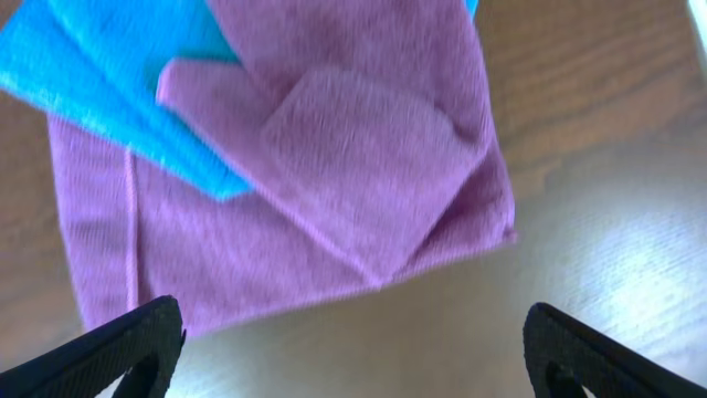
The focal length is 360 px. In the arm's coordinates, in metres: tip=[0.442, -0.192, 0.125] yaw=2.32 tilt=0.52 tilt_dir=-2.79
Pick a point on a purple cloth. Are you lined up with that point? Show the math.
Purple cloth: pixel (347, 119)
Where the gripper would land: (305, 265)
Gap right in the picture ≈ 0.016 m
Gap up in the picture ≈ 0.079 m
Picture right, in the arm's axes = (cos(yaw), sin(yaw)) = (cos(2.32), sin(2.32)) = (-0.681, 0.732)
Picture up, in the arm's axes = (-sin(yaw), cos(yaw)) = (-0.732, -0.681)
Move = gap right × picture right + gap up × picture up = 0.016 × (-0.681, 0.732) + 0.079 × (-0.732, -0.681) = (-0.069, -0.042) m
New position = tip + move = (0.442, -0.192) + (-0.069, -0.042) = (0.373, -0.234) m
Length of the move = √((-0.069)² + (-0.042)²) = 0.081 m
Lined up (within 0.02 m)? 0.081 ≥ 0.02, so no
